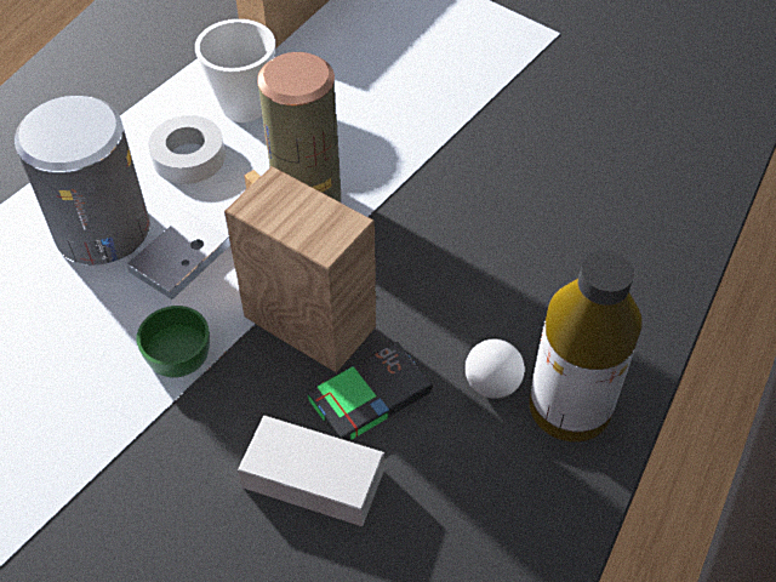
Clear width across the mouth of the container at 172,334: 1.8 in
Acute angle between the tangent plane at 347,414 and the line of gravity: 90 deg
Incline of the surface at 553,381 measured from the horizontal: 90 deg
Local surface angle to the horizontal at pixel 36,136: 0 deg
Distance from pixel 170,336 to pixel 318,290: 5.6 in
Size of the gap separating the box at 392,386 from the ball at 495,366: 0.9 in
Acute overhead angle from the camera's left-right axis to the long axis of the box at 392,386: 34 deg
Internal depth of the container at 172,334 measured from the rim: 0.7 in
